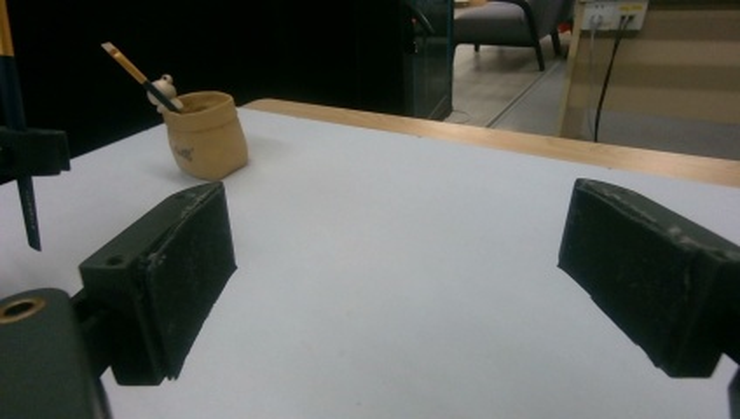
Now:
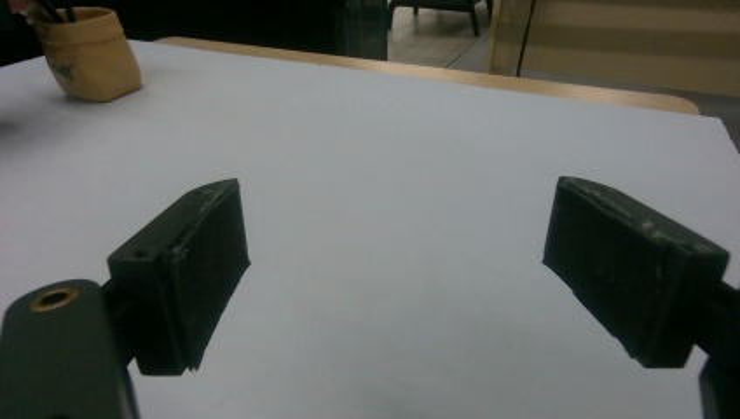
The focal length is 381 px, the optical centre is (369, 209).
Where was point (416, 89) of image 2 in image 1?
[532, 170]
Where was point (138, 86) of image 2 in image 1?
[245, 162]
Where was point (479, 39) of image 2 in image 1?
[544, 73]
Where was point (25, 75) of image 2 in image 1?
[144, 149]
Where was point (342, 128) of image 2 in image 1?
[463, 221]
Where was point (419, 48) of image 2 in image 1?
[482, 84]
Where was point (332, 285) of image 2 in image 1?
out of view
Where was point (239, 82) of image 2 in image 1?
[341, 158]
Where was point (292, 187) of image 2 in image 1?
[425, 302]
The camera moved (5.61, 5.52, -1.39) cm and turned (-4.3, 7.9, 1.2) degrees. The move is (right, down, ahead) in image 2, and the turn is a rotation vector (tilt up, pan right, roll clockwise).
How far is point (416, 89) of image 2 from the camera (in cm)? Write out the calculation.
In image 1: (532, 170)
Lens distortion: small
Corrected for the turn = (532, 170) rotated by (4.3, -7.9, -1.2) degrees = (473, 141)
Parallax in x = 473 - 416 = 57 px
Pixels from centre = 473 - 369 = 104 px
Depth = (focal length × move right - pixels from centre × move ahead) / parallax = (381 × 5.61 - 104 × (-1.39)) / 57 = (2137.41 - (-144.56)) / 57 = 2281.97 / 57 = 40.0 cm
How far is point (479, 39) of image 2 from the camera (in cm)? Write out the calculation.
In image 1: (544, 73)
Lens distortion: small
Corrected for the turn = (544, 73) rotated by (4.3, -7.9, -1.2) degrees = (485, 45)
Parallax in x = 485 - 479 = 6 px, too small to triangulate
Depth ≈ 301.5 cm
